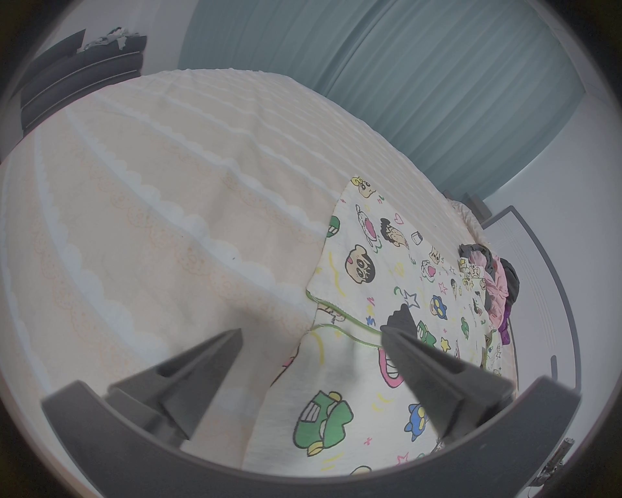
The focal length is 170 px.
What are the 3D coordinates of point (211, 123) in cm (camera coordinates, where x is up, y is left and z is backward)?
(17.4, 13.5, -17.8)

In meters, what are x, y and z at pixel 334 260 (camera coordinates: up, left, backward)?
(-0.011, -0.023, -0.153)

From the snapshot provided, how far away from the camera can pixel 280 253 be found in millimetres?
134

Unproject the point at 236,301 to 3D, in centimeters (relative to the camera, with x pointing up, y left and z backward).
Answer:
(-3.4, 4.7, -10.0)

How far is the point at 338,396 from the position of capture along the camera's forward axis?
88mm

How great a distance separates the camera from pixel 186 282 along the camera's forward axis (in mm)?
88

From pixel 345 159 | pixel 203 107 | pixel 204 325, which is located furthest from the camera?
pixel 345 159

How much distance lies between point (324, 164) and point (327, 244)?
0.526 ft

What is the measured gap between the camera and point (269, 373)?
86 mm

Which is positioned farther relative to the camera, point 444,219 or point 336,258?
point 444,219

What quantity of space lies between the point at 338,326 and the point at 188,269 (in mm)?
112

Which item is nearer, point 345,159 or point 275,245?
point 275,245

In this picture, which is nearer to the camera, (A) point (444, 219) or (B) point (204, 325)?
(B) point (204, 325)

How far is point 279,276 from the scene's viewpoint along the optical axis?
0.404ft

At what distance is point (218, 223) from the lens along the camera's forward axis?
0.118m

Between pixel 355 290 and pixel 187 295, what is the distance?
130 millimetres

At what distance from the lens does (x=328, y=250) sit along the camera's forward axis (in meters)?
0.157

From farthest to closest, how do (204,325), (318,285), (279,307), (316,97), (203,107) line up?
(316,97), (203,107), (318,285), (279,307), (204,325)

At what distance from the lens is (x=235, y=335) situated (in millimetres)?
82

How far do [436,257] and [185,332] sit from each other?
1.301 ft

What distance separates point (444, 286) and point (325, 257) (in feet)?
0.858

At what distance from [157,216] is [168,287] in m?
0.055

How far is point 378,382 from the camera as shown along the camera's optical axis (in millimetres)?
105
